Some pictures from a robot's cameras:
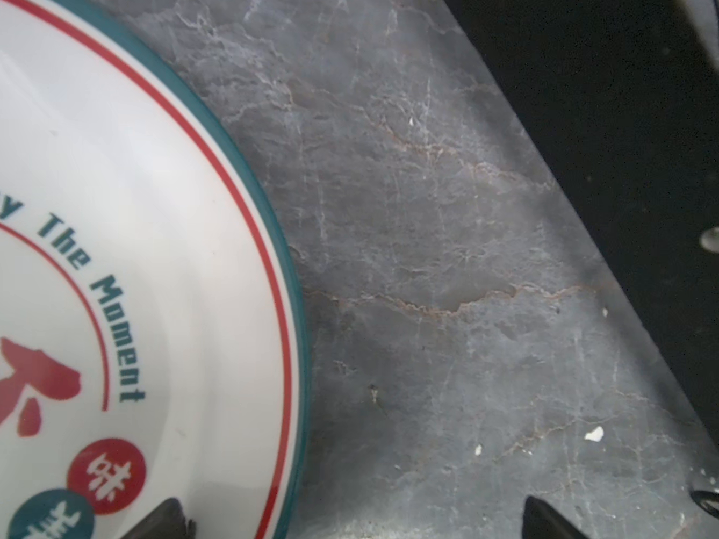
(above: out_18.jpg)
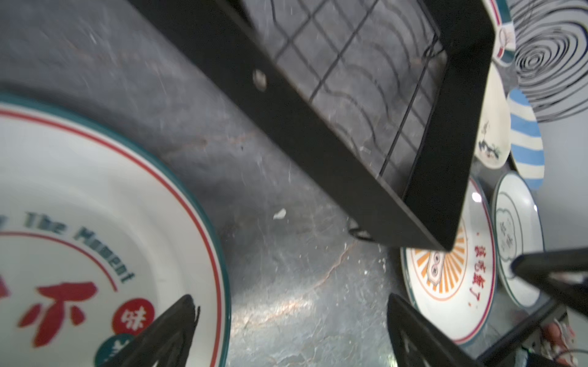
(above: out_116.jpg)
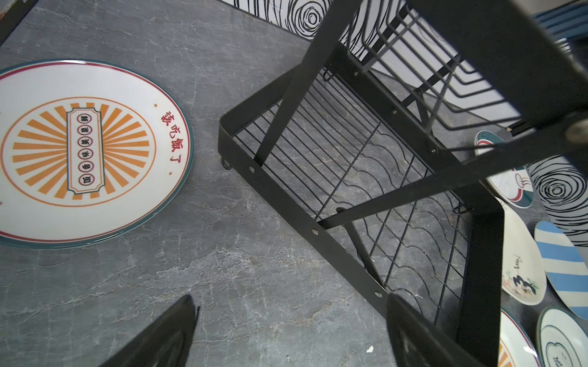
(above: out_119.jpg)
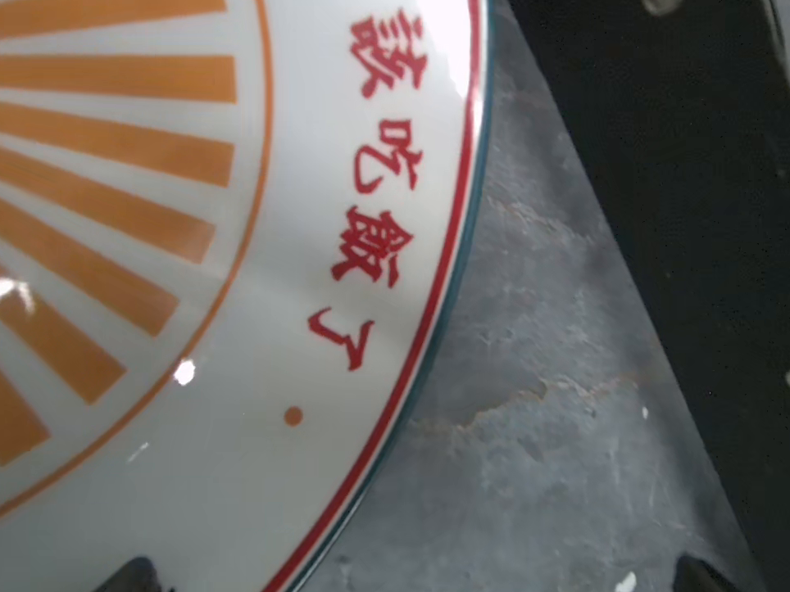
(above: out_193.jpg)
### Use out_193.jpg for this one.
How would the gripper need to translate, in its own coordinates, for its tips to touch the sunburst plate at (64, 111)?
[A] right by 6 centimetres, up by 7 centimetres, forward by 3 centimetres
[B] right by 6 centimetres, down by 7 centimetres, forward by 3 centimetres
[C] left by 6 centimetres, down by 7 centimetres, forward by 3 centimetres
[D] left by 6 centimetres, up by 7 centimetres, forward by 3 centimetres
[D]

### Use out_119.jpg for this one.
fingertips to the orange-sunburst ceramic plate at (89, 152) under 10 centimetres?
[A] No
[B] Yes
[A]

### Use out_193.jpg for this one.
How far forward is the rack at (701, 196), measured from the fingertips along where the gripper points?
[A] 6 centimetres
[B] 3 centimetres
[A]

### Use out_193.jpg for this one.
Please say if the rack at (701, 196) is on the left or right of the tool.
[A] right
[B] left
[A]

